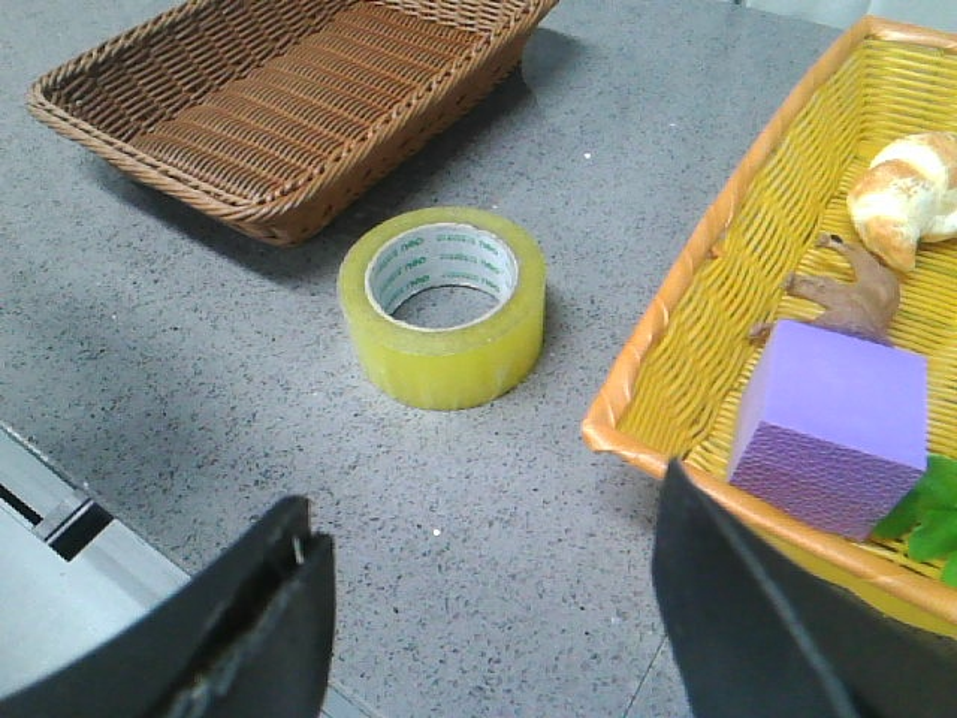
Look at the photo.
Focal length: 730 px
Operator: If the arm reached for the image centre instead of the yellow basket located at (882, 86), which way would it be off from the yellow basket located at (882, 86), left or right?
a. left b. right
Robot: a. left
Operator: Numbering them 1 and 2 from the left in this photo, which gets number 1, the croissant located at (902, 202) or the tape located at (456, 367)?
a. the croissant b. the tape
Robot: b. the tape
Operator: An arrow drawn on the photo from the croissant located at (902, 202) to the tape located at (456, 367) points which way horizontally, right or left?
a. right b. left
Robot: b. left
